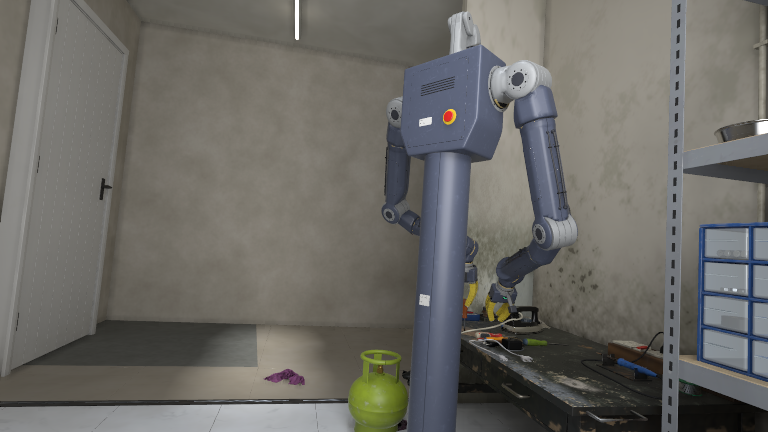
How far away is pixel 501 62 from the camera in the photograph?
4.115 ft

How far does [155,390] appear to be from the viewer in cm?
191.0

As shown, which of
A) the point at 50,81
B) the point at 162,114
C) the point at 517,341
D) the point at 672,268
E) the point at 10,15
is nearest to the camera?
the point at 672,268

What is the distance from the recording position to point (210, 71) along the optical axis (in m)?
3.50

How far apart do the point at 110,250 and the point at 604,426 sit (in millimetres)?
3525

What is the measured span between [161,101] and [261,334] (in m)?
2.13

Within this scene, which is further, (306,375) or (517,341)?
(306,375)

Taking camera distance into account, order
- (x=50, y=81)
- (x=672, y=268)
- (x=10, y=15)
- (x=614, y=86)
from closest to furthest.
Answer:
(x=672, y=268), (x=614, y=86), (x=10, y=15), (x=50, y=81)

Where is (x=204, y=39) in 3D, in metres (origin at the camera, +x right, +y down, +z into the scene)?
(-1.565, -1.539, 3.508)

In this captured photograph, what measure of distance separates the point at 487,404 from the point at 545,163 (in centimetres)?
142.6

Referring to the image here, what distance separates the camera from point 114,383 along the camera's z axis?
1958 millimetres

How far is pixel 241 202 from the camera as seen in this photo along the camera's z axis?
350.2 cm

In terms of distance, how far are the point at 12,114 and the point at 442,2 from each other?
262.3 centimetres

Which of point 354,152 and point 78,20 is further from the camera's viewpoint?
point 354,152

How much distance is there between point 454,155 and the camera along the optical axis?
123.3cm

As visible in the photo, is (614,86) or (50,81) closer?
(614,86)

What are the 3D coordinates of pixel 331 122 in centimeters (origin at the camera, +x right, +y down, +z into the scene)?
(-48.3, -86.1, 370.5)

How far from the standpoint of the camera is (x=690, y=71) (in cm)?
135.7

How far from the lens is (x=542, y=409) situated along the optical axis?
1.10m

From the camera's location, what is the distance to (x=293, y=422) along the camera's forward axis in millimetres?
1683

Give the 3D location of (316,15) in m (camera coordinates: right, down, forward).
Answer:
(-0.525, -1.560, 3.131)

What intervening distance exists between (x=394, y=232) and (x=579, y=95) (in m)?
2.17

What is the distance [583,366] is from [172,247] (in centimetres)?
319.3
